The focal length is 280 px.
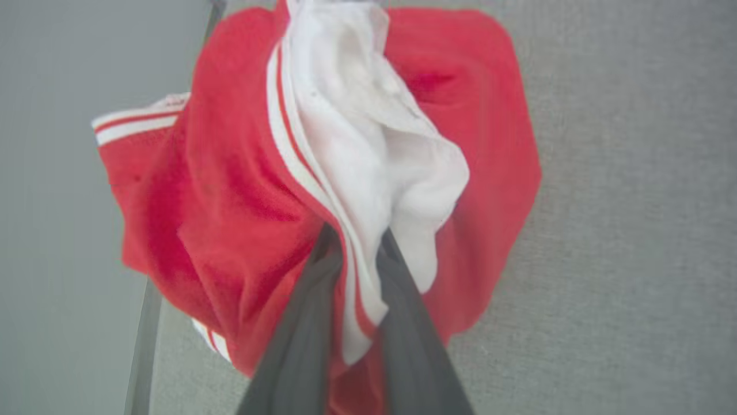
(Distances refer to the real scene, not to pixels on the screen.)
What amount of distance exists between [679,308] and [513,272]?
0.297ft

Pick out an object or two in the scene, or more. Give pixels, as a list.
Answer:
- garment [241, 189]

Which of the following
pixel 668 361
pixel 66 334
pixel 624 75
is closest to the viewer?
pixel 668 361

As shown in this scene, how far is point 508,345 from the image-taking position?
157mm

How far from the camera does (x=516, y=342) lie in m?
0.156

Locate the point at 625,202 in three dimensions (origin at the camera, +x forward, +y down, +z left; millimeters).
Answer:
(155, 3, -146)

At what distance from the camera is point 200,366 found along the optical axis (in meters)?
0.201

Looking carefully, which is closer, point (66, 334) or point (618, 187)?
point (618, 187)

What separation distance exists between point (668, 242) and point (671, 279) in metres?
0.020

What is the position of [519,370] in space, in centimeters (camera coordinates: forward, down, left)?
(15.4, 9.7, -8.5)

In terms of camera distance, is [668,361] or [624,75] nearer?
[668,361]

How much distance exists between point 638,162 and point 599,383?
12.6cm

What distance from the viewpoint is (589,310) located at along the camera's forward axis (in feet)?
0.497

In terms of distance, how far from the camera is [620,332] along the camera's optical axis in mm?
147

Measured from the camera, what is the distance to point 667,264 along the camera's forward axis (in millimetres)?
147

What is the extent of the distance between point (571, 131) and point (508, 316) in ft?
0.376

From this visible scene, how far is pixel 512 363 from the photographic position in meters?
0.155

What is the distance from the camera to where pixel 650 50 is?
167 millimetres
